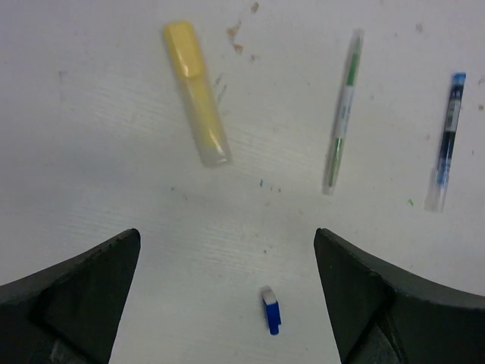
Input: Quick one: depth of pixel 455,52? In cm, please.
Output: The depth is 29.3 cm.
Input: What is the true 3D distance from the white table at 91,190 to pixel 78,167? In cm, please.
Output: About 2.1 cm, straight-line.
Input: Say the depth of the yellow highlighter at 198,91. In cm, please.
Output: Its depth is about 24.2 cm.
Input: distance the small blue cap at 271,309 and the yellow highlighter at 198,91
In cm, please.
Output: Around 20.3 cm.
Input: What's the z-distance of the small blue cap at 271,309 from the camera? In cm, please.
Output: Looks like 26.9 cm.
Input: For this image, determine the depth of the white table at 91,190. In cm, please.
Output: Approximately 24.0 cm.
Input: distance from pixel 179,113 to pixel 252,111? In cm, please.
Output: Just about 6.2 cm.
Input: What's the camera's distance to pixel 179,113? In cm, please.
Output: The camera is 24.7 cm from pixel 179,113.
